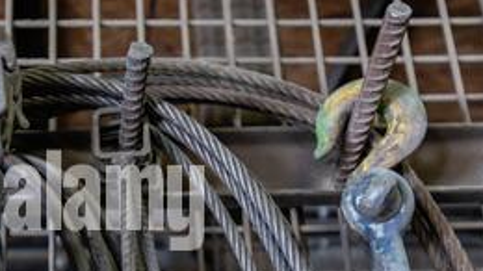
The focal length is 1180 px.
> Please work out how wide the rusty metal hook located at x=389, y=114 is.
0.12 m
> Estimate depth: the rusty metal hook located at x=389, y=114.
1.31 m
